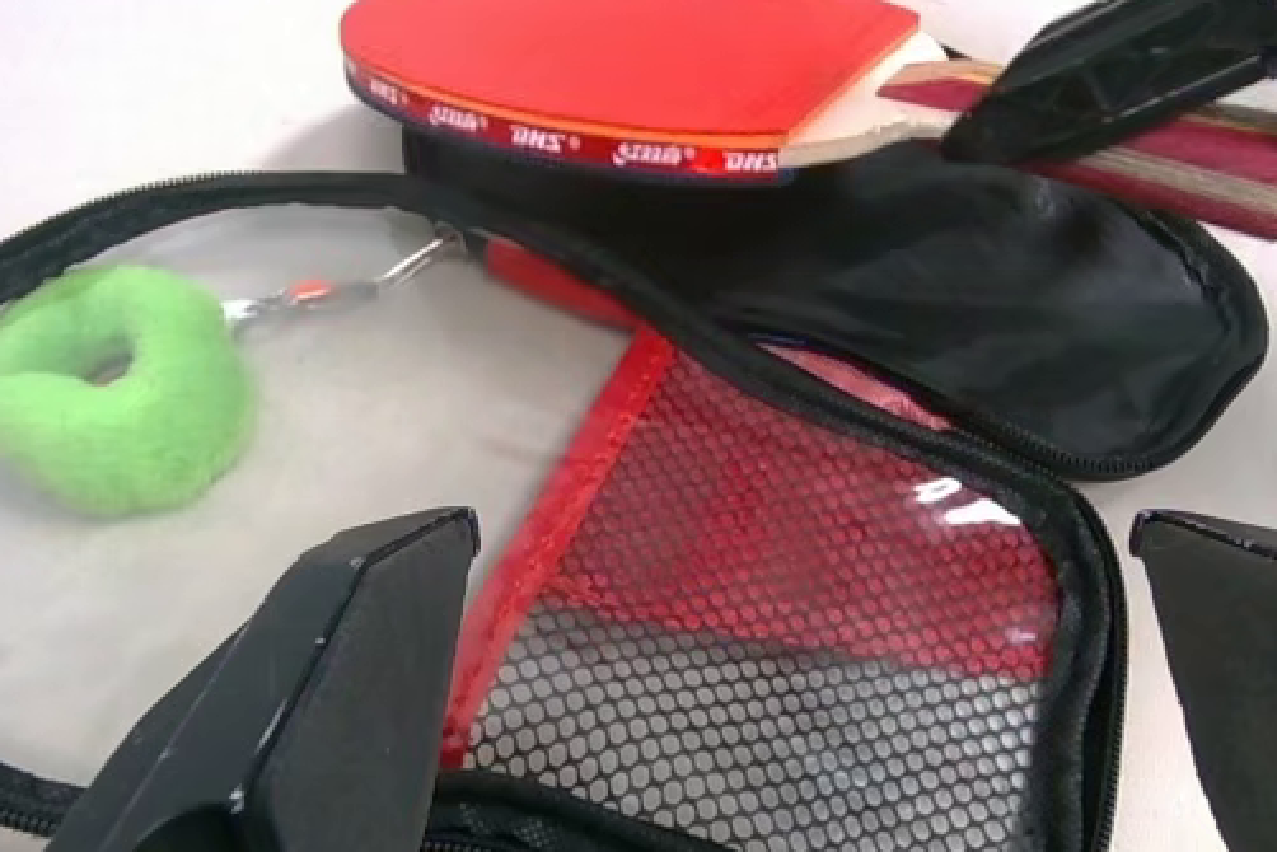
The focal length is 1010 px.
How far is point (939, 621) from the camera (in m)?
0.175
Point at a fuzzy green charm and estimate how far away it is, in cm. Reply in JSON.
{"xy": [143, 441], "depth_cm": 18.0}
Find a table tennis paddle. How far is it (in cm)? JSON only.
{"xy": [833, 72], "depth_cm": 24.9}
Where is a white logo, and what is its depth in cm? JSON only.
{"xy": [741, 161], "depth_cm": 22.0}
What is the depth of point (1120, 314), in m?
0.244
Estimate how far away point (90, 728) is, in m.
0.153
